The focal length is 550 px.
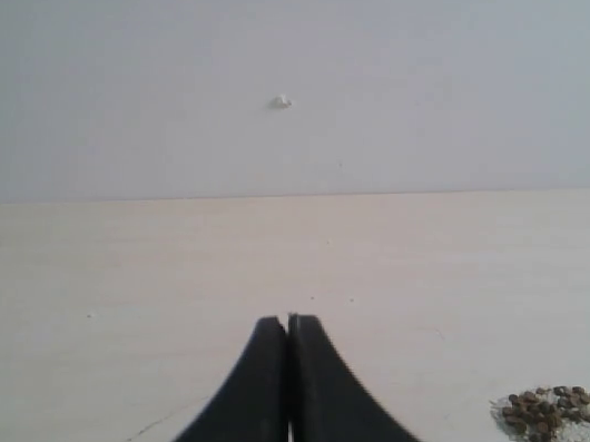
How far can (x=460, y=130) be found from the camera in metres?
0.723

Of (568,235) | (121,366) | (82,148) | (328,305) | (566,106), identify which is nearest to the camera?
(121,366)

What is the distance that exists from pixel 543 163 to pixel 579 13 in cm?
20.0

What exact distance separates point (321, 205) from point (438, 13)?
263mm

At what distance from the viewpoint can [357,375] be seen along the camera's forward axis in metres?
0.436

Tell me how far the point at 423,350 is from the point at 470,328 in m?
0.059

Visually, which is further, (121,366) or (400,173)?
(400,173)

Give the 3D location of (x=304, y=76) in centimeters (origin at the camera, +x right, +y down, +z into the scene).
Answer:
(1.1, -17.0, 64.0)

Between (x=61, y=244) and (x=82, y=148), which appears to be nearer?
(x=61, y=244)

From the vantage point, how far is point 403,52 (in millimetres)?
650

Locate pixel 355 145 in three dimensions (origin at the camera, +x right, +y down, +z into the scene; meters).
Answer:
(0.078, -0.097, 0.702)

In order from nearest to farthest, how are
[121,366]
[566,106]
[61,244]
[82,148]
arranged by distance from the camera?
[121,366], [61,244], [82,148], [566,106]

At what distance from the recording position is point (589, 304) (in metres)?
0.551

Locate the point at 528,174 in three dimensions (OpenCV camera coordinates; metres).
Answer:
(0.327, -0.066, 0.782)

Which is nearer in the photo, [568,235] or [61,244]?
[61,244]

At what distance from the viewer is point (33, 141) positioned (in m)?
0.613

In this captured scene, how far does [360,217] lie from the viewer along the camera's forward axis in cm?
68.0

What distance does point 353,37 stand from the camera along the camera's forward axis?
24.71 inches

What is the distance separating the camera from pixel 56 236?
0.584 meters

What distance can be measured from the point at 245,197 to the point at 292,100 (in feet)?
0.458

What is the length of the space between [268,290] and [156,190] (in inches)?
9.18

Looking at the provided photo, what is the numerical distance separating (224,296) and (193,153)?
0.221m

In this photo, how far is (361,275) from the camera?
56.4 cm
